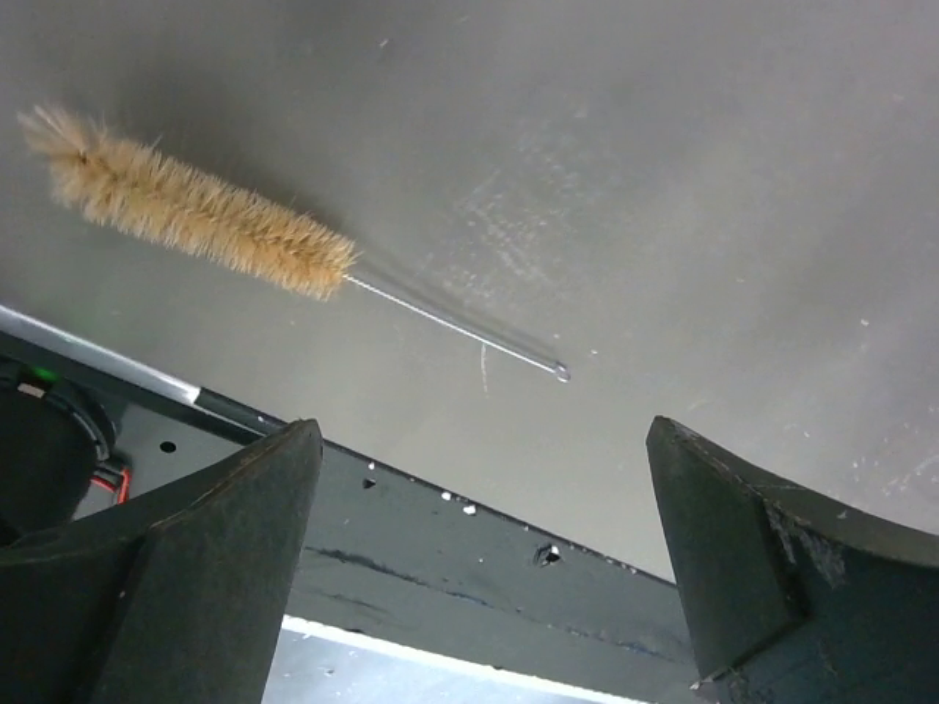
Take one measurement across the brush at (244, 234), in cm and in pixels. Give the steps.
Actual size ≈ 20.8 cm
Endpoints: (31, 147), (565, 366)
Size in the image = √((565 − 31)² + (366 − 147)²) = 577 px
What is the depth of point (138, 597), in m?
0.072
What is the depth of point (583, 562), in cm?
34.6
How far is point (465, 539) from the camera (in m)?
0.312
